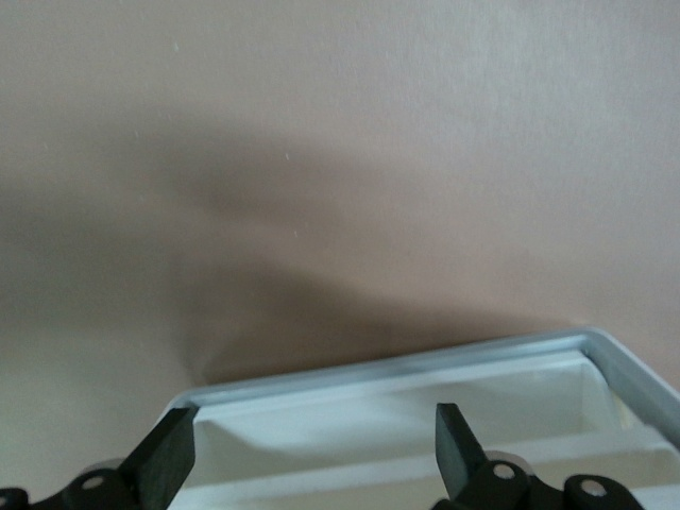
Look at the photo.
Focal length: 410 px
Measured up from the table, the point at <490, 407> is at 26 millimeters.
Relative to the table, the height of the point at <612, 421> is 54 millimeters.
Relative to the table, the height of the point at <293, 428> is 26 millimeters.
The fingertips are 104 millimeters off the table.
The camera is 234 millimeters above the table.
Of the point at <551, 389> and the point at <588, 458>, the point at <588, 458> is higher.
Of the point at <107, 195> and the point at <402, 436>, the point at <402, 436> is higher.
